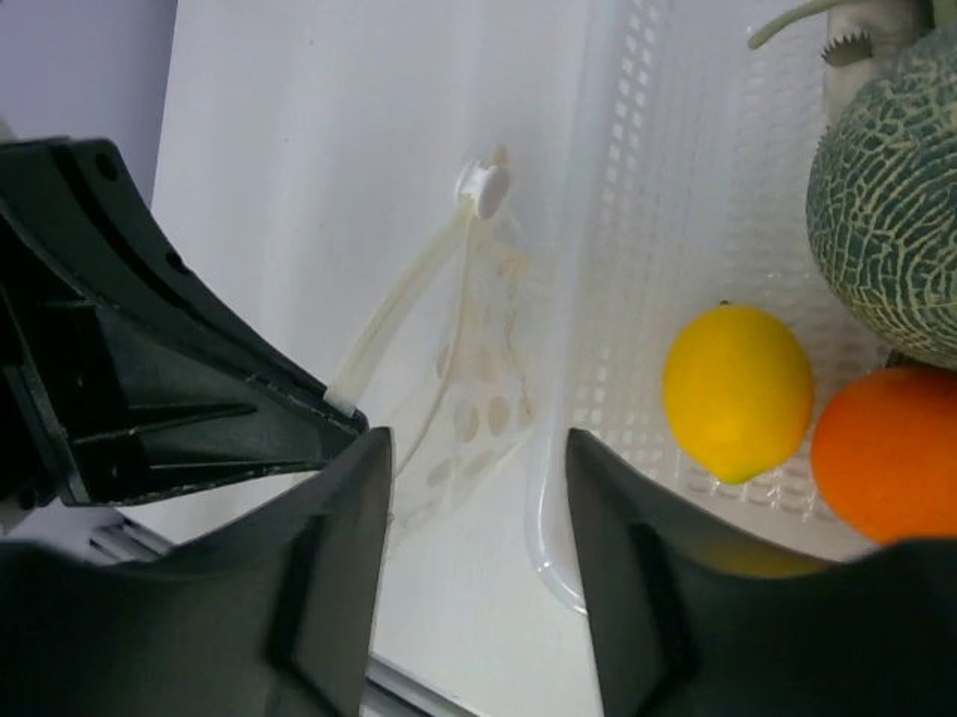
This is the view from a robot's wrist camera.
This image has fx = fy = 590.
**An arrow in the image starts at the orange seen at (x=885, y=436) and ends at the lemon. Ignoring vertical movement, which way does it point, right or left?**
left

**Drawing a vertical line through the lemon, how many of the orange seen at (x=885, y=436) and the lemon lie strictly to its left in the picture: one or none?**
none

